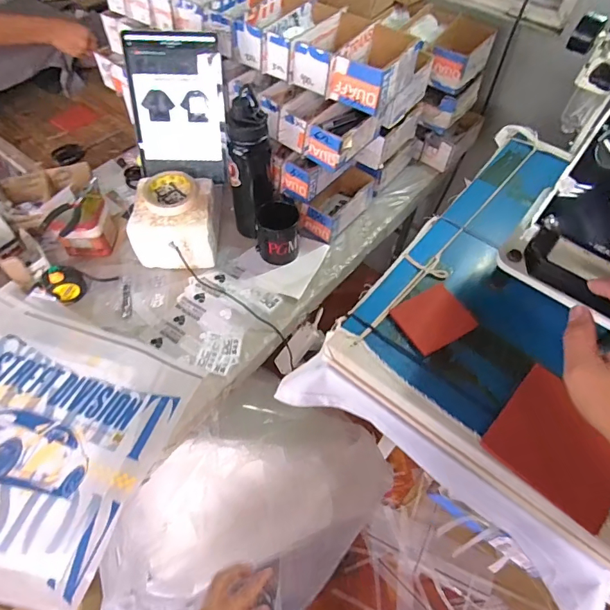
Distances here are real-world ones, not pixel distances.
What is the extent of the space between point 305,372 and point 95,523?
346 mm

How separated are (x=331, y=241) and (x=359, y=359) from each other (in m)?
0.384

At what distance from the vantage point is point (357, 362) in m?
0.538

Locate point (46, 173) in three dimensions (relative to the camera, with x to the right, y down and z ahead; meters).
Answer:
(-0.533, -0.271, 0.875)

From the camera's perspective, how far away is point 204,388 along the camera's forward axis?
0.684 m

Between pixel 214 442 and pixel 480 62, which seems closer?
pixel 214 442

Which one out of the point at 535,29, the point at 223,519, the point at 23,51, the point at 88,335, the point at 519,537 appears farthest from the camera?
the point at 23,51

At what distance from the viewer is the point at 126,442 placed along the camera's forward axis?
62.3cm

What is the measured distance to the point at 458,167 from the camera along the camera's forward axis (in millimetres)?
1119

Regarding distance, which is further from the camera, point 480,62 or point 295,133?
point 480,62

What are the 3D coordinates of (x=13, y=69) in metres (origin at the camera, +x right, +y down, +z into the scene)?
(-0.745, -0.602, 1.085)

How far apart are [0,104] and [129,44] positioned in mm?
690

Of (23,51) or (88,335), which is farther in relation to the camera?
(23,51)

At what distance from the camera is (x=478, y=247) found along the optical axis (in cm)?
65.5

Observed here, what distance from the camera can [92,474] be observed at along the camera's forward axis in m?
0.590

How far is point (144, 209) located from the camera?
75.3 cm

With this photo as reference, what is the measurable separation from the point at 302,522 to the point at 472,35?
1078mm

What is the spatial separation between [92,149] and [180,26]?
0.405m

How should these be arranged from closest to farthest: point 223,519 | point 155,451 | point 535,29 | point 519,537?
point 519,537, point 155,451, point 223,519, point 535,29

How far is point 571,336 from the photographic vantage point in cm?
33.7

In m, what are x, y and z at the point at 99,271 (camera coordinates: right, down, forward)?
(-0.391, -0.063, 0.809)

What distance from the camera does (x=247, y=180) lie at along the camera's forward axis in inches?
30.19

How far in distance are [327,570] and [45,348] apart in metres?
0.544
